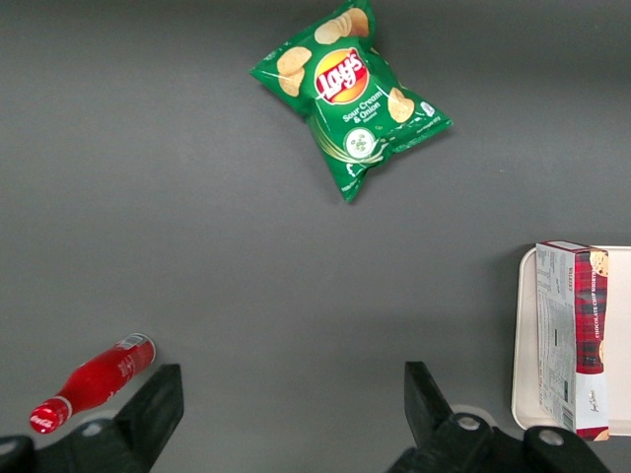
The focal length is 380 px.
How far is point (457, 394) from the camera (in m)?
0.546
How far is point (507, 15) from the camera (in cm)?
51.3
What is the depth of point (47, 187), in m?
0.532
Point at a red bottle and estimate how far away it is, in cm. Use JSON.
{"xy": [94, 378], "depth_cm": 41.9}
